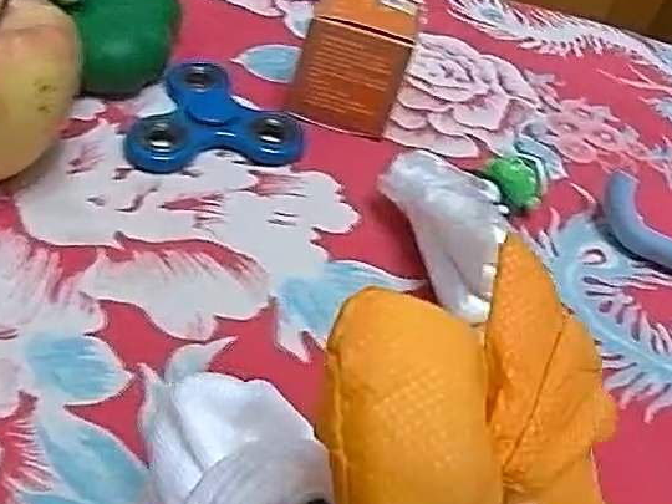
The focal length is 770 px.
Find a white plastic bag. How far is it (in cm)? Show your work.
Pixel: (457, 242)
Endpoints: (418, 250), (501, 206)
Size in the image = √((501 - 418)² + (250 - 206)²) = 94 px
Actual size ≈ 3.1 cm
Depth = focal length · actual size / size in the image = 770 · 3.1 / 94 = 25.4 cm
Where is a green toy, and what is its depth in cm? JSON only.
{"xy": [127, 30], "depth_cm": 28.1}
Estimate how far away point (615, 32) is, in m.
0.48
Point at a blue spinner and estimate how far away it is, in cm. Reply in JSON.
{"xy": [214, 123], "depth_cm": 28.2}
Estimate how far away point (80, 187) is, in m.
0.25
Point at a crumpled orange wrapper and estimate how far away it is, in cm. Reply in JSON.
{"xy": [420, 453], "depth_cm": 9.7}
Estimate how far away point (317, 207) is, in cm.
28.3
